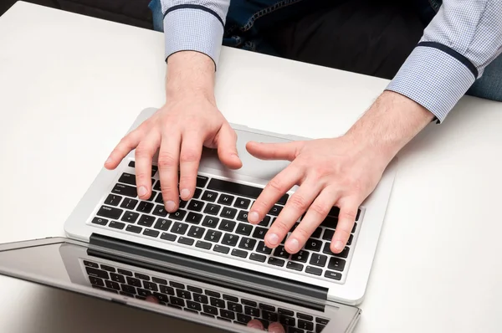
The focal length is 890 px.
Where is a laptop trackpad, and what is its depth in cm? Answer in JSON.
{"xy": [248, 158], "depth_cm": 98.8}
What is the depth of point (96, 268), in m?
0.86
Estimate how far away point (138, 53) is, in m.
1.17
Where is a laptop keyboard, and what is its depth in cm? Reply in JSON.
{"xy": [221, 226], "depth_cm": 90.8}
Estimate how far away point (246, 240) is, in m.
0.90
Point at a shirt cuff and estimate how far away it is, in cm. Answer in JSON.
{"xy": [433, 79], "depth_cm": 102.3}
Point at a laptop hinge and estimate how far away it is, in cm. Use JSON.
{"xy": [212, 270], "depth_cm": 87.8}
